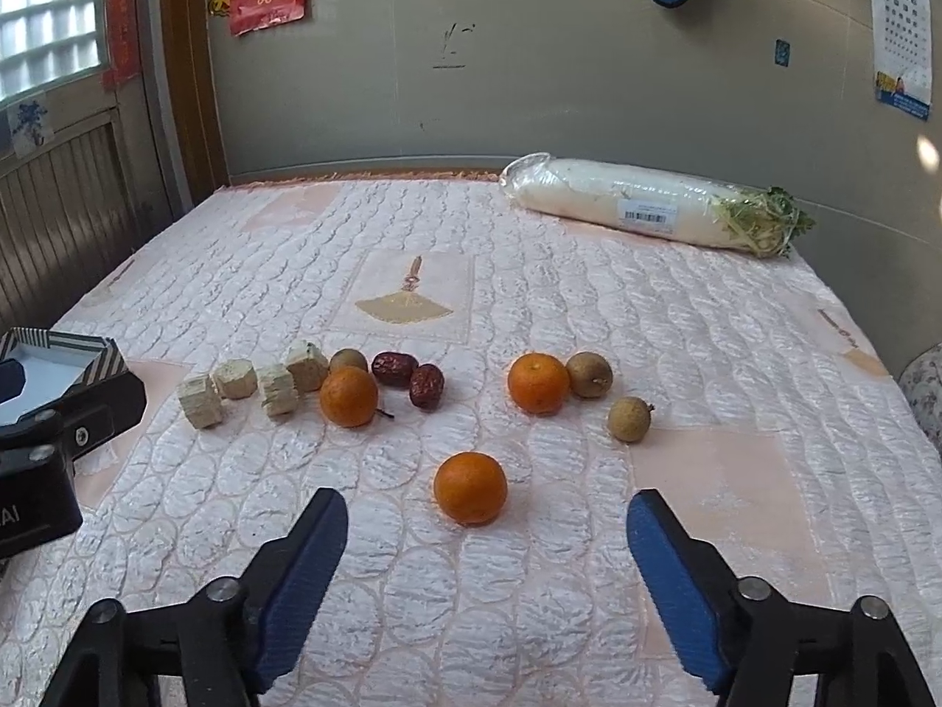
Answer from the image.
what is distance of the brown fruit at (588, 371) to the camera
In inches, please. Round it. Roughly 10in.
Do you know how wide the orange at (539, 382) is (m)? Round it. Roughly 0.03m.
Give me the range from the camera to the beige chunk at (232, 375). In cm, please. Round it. Roughly 26cm.
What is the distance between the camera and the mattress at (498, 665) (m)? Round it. Roughly 0.15m.
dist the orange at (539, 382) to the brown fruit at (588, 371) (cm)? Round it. Roughly 3cm.
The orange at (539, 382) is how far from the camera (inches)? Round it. Roughly 9in.
